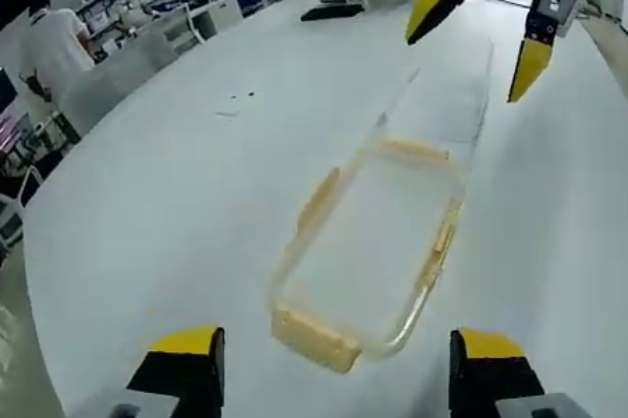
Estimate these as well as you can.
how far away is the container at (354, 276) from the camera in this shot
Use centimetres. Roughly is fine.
About 20cm.

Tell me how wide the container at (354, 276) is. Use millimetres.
About 107mm.

